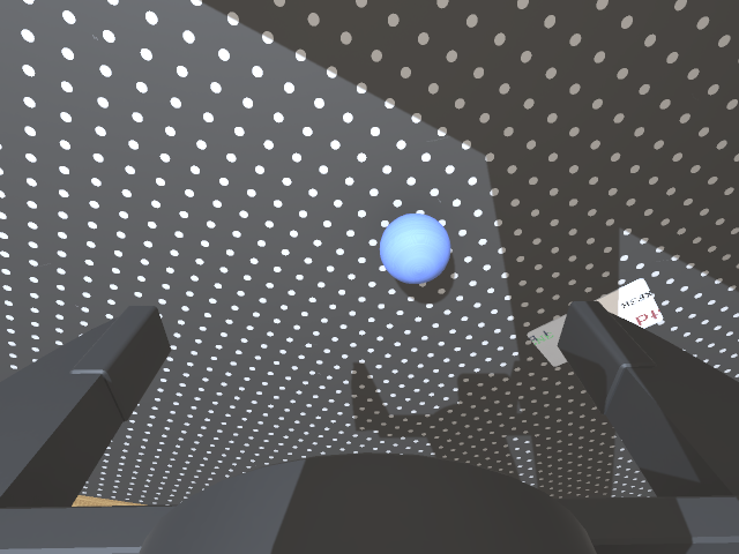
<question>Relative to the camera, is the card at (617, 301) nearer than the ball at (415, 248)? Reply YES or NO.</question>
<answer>NO</answer>
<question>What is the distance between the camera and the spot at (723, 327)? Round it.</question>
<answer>30 cm</answer>
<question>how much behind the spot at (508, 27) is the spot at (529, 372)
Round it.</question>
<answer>16 cm</answer>
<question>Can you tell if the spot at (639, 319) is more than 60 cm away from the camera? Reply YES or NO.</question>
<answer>NO</answer>
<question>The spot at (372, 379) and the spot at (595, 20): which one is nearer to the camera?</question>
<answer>The spot at (595, 20)</answer>
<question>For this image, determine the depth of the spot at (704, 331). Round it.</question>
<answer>31 cm</answer>
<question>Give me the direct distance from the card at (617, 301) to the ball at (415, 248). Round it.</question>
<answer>17 cm</answer>
